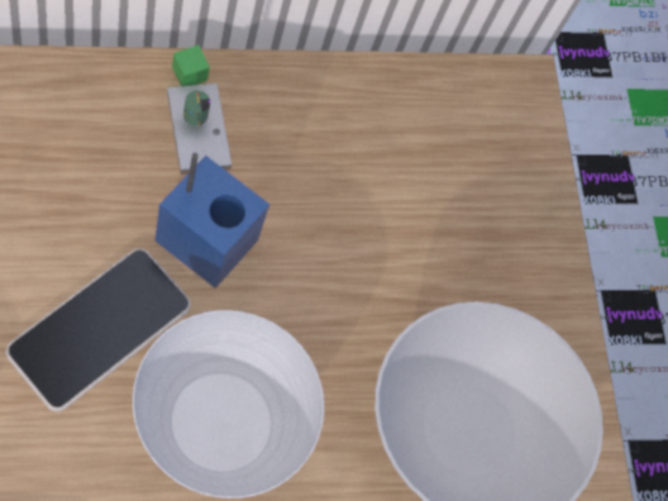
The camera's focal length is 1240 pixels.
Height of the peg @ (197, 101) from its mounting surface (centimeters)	2.5
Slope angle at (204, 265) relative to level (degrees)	90
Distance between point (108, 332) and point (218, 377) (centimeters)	10.3
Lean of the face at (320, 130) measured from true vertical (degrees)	90
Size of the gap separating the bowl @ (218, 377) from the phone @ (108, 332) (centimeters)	4.0
